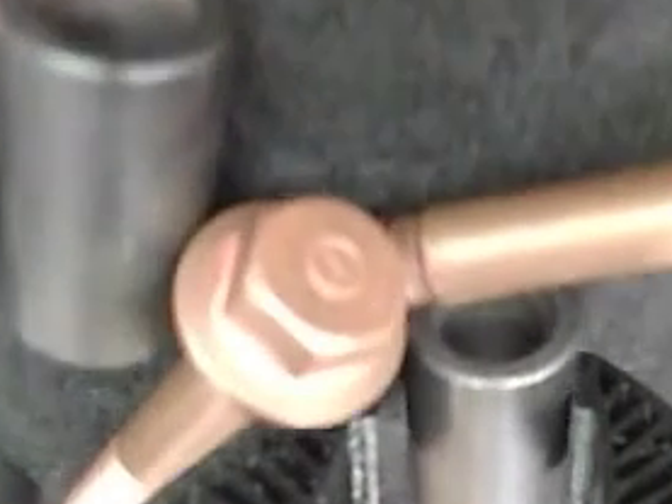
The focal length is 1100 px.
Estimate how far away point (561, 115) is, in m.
0.112
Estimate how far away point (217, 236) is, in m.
0.102
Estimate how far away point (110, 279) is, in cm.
10.3
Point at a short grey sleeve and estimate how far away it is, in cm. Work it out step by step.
Pixel: (491, 384)
Opposite edges: (408, 431), (571, 431)
Size in the image = 571 - 408 = 163 px
Real size ≈ 1.8 cm
Depth = focal length · real size / size in the image = 1100 · 1.8 / 163 = 12.1 cm
